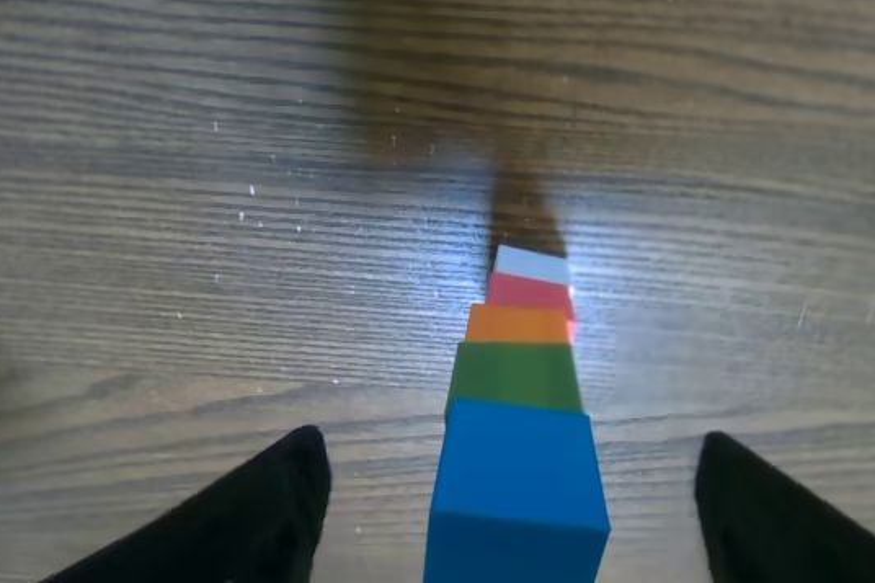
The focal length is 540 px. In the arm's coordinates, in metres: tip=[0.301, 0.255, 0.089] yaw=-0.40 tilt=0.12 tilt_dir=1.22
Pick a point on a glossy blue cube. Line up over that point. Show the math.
Glossy blue cube: pixel (519, 516)
Where the gripper would land: (510, 458)
Error right in the picture: about 0.003 m
Error up in the picture: about 0.009 m, ignoring height (the point only appears below the landing spot because of the viewpoint)
Picture right, in the arm's axes = (cos(yaw), sin(yaw)) = (cos(-0.40), sin(-0.40)) = (0.921, -0.389)
Picture up, in the arm's axes = (-sin(yaw), cos(yaw)) = (0.389, 0.921)
Move = error right * picture right + error up * picture up = 0.003 * (0.921, -0.389) + 0.009 * (0.389, 0.921) = (0.006, 0.007) m
New position = tip + move = (0.301, 0.255) + (0.006, 0.007) = (0.307, 0.262) m
Length of the move = sqrt(0.006^2 + 0.007^2) = 0.009 m
Lined up before moving (within 0.02 m)? 0.009 < 0.02, so yes
